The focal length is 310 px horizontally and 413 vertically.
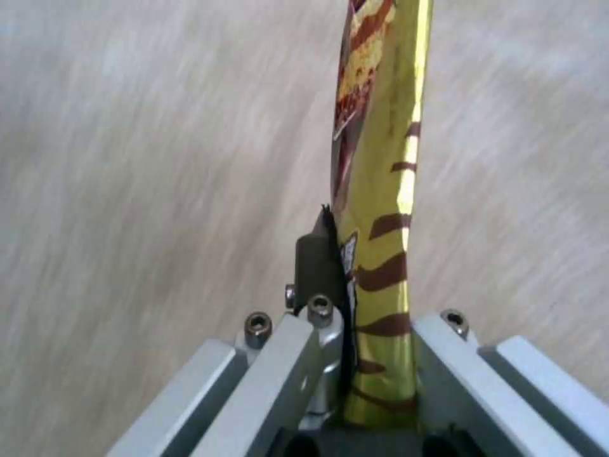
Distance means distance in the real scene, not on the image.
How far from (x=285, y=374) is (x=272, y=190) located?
17.5 cm

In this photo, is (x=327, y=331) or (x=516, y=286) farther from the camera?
(x=516, y=286)

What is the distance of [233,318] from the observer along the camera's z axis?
189 millimetres

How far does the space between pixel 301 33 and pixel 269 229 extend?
0.202 m

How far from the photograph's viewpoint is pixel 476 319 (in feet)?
0.710

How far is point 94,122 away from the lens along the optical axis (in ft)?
0.833

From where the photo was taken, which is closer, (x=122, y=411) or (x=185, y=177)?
(x=122, y=411)

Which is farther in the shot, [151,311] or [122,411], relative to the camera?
[151,311]

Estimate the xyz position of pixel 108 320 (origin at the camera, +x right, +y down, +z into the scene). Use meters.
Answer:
(-0.116, 0.041, 0.181)

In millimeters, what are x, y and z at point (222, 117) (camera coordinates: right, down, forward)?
(-74, -75, 273)

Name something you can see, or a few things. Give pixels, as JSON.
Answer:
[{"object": "wrapper", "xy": [381, 209]}]

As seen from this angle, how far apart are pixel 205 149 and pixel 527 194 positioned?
0.282 metres

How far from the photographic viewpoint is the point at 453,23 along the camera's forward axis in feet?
1.258

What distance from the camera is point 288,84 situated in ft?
0.994

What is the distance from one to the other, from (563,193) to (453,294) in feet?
0.493

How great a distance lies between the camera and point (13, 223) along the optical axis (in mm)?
204

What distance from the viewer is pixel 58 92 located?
266 millimetres

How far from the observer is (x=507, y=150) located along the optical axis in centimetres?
29.6
